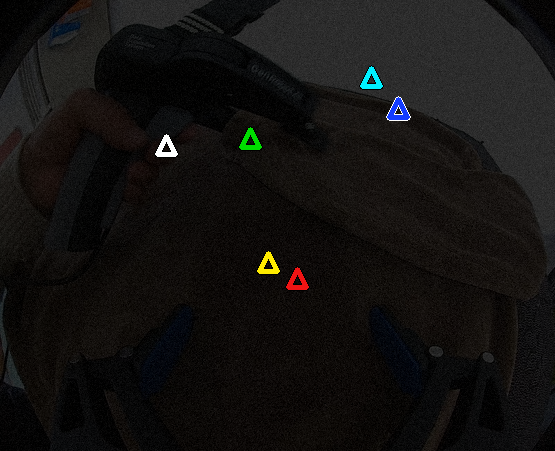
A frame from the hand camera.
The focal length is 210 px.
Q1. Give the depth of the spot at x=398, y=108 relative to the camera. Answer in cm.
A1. 26.3 cm.

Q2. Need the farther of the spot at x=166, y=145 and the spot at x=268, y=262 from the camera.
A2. The spot at x=268, y=262.

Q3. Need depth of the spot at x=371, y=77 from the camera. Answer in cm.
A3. 40.6 cm.

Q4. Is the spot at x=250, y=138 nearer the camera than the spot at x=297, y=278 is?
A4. Nope.

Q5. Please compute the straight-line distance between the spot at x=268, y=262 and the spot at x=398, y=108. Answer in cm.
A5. 32.9 cm.

